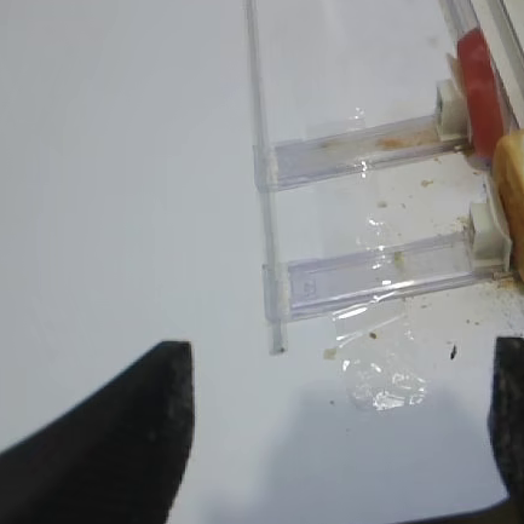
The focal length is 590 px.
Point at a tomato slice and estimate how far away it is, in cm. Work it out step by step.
Position in the image: (474, 59)
Endpoints: (466, 96), (497, 90)
Span in the image = √((497 − 466)² + (96 − 90)²) = 32 px
Physical span ≈ 1.8 cm
Distance = focal length × physical span ÷ span in the image = 590 × 1.8 ÷ 32 = 33.2 cm
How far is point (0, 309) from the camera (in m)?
0.410
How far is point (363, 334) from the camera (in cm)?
35.8
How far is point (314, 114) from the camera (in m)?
0.452
